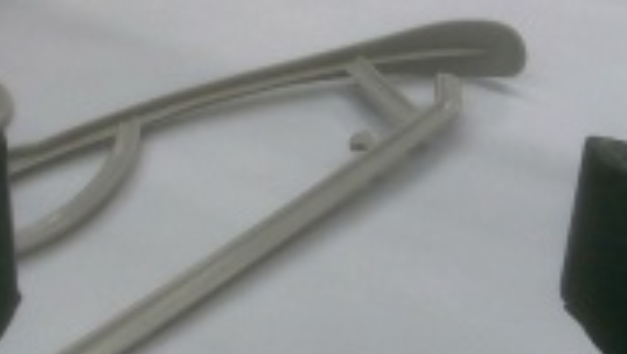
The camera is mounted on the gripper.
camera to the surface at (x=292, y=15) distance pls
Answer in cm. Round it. about 39 cm
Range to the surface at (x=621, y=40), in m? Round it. about 0.38 m
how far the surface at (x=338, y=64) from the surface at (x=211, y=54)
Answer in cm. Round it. about 6 cm
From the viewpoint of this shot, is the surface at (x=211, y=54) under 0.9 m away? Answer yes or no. yes
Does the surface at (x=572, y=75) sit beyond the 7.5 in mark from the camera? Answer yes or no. yes
